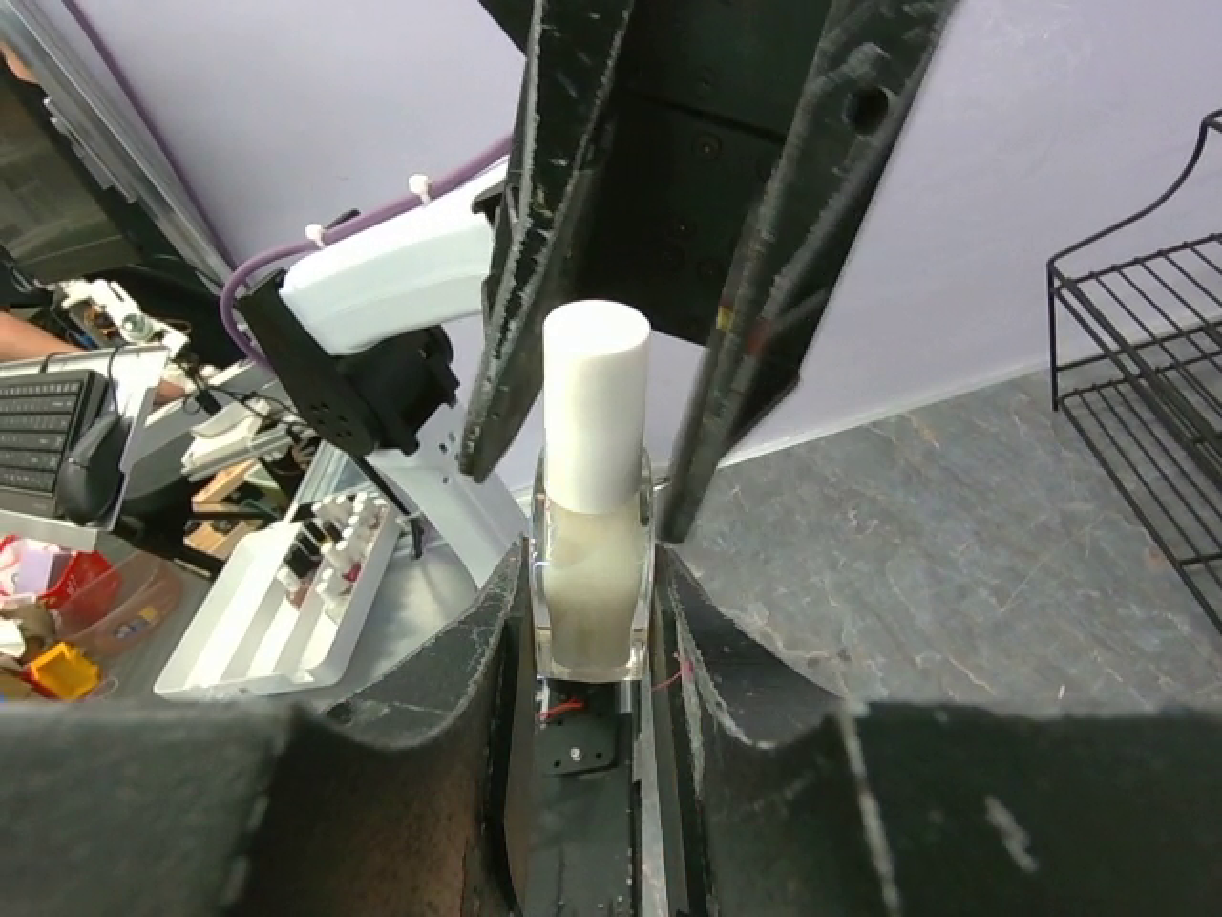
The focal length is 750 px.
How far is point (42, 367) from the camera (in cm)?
74.9
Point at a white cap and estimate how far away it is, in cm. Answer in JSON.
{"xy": [596, 339], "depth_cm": 10.5}
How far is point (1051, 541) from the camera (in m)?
0.63
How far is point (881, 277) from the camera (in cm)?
78.9
